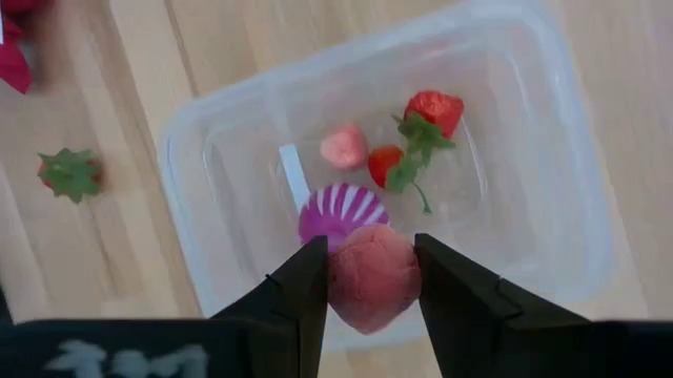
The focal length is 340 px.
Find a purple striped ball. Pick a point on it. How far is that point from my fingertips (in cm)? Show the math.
Where the fingertips would meet: at (370, 248), depth ≈ 10.9 cm
Purple striped ball: at (337, 213), depth ≈ 18.6 cm
Ahead = object depth - fingertip depth = 18.6 - 10.9 = 7.7 cm
Right of the fingertips ≈ -1.1 cm
Down from the fingertips ≈ -0.6 cm
Distance = √(ahead² + right² + down²) = √(7.7² + (-1.1)² + (-0.6)²) = 7.8 cm
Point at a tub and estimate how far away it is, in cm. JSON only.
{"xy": [547, 137], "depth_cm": 20.1}
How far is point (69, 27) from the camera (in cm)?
25.5
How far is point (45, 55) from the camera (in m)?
0.261
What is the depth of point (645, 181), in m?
0.194
